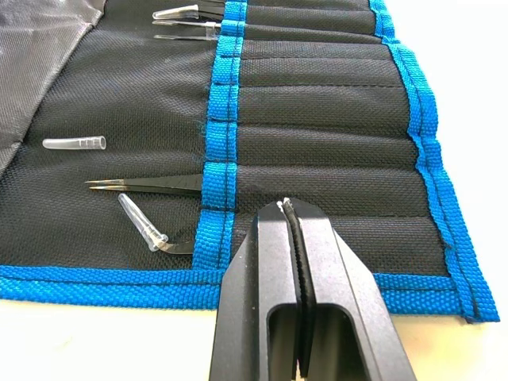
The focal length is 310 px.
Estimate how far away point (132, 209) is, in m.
0.107
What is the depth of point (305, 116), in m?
0.123
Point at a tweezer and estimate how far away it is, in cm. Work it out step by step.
Pixel: (187, 184)
Opposite edges: (104, 190), (201, 184)
Size in pixels = sqrt((201 - 104)^2 + (190 - 184)^2) = 97 px
Real size ≈ 3.5 cm
Depth = focal length * real size / size in pixels = 310 * 3.5 / 97 = 11.2 cm
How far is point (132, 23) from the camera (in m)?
0.162
